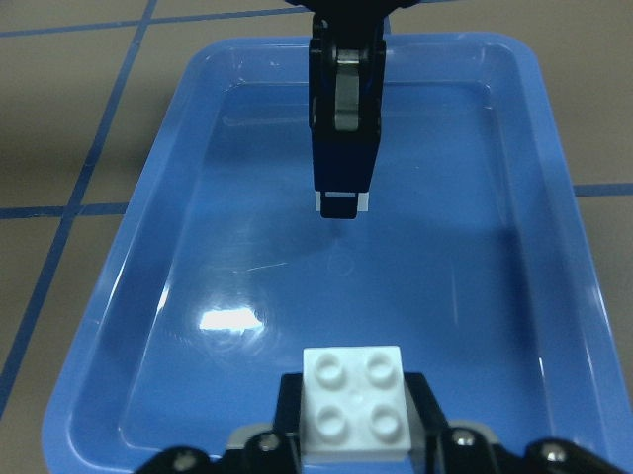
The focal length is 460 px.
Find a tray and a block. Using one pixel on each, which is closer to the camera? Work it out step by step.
Tray: at (465, 269), depth: about 27.4 cm
Block: at (354, 422), depth: about 14.0 cm
Compare the depths: 14.0 < 27.4
Closer: block
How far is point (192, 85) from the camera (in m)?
0.350
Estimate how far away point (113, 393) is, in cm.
24.2
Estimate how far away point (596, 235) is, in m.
0.280
